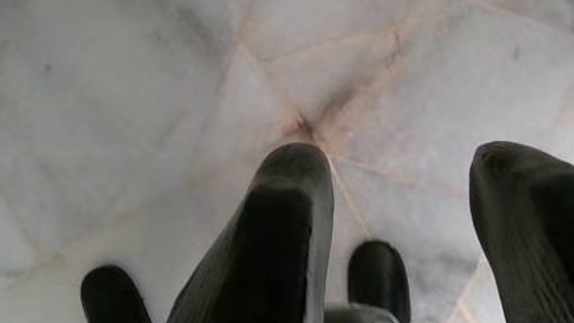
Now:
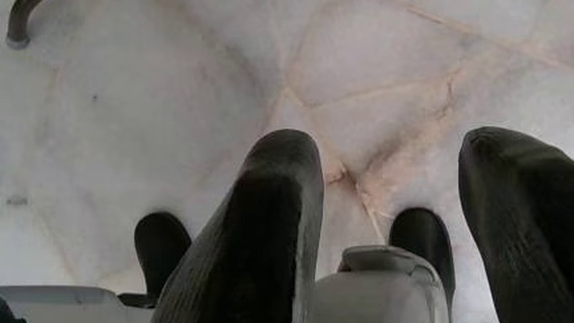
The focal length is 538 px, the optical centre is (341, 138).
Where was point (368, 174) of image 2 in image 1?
[324, 122]
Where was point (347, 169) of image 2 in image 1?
[304, 119]
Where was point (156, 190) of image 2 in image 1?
[115, 154]
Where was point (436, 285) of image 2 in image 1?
moved
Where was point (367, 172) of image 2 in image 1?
[323, 120]
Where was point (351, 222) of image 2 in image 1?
hidden
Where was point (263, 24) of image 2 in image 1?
out of view
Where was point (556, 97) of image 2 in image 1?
[495, 39]
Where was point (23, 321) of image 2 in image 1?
moved
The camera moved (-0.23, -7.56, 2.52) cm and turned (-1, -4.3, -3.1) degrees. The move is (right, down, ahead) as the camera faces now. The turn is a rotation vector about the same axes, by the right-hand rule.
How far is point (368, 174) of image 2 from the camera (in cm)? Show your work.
Match in image 1: (324, 122)
Lens distortion: small
Without the rotation = (324, 122) rotated by (1, 4.3, 3.1) degrees = (366, 113)
Disparity in y = 113 - 174 = -61 px
Pixels from centre = 113 - 138 = -25 px
Depth = (focal length * move down - pixels from centre * move ahead) / disparity = (538 * (-7.56) - (-25) * 2.52) / (-61) = (-4067.28 - (-63)) / (-61) = -4004.28 / (-61) = 65.6 cm
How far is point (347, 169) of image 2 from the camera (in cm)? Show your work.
Match in image 1: (304, 119)
Lens distortion: small
Without the rotation = (304, 119) rotated by (1, 4.3, 3.1) degrees = (346, 109)
Disparity in y = 109 - 169 = -60 px
Pixels from centre = 109 - 138 = -29 px
Depth = (focal length * move down - pixels from centre * move ahead) / disparity = (538 * (-7.56) - (-29) * 2.52) / (-60) = (-4067.28 - (-73.08)) / (-60) = -3994.2 / (-60) = 66.6 cm
